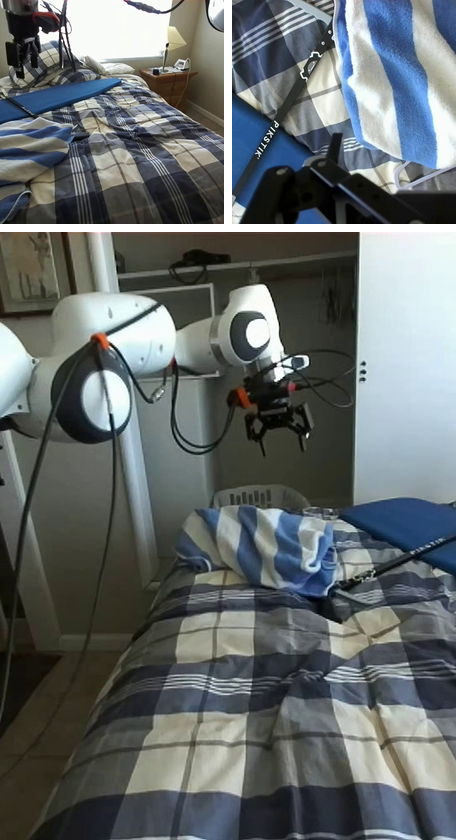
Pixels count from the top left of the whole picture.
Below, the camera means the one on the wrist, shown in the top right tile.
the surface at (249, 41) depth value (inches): 19.4
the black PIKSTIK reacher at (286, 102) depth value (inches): 21.6
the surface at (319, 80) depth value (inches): 20.1
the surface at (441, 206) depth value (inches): 3.4
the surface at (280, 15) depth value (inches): 17.8
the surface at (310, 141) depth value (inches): 23.6
